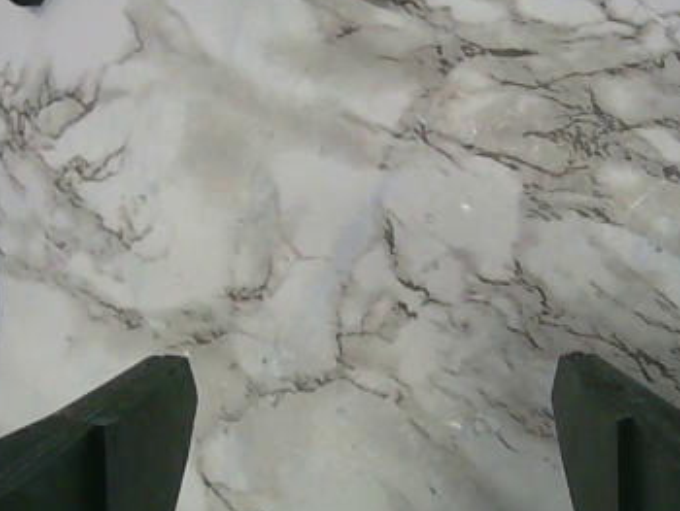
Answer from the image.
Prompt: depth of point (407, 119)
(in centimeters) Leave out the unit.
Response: 21.5

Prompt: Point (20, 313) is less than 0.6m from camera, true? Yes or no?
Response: yes

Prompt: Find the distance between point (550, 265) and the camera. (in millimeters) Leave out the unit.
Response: 189

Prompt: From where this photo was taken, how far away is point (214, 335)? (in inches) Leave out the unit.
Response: 9.5

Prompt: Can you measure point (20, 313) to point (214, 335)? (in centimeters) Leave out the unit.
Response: 9.2

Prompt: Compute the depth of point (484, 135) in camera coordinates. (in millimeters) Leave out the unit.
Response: 202

